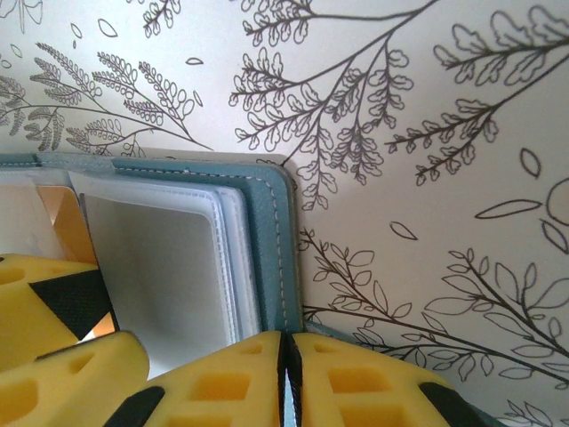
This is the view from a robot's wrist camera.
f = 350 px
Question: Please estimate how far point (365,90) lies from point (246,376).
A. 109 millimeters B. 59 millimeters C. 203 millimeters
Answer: B.

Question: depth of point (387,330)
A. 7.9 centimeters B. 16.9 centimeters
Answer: A.

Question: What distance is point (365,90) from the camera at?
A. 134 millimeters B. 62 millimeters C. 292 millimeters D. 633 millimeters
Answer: B.

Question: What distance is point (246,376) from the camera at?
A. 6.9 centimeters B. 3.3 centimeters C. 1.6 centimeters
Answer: A.

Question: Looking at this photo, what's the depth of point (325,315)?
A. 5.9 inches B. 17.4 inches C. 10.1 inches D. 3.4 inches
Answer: D.

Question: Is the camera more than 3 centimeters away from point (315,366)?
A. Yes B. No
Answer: A.

